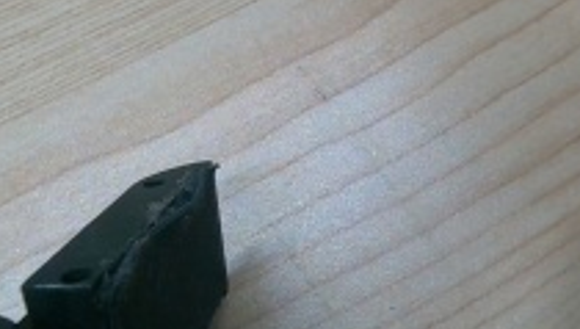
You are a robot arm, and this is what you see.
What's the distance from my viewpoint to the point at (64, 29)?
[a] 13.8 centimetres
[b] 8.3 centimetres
a
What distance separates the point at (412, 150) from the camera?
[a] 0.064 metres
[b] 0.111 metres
b
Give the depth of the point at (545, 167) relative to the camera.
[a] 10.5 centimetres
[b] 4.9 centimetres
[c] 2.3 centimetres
a
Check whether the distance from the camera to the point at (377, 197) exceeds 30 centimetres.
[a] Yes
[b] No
b
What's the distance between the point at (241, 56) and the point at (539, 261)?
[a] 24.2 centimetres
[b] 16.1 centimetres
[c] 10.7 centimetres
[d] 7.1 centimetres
d
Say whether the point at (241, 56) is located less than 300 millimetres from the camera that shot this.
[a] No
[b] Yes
b
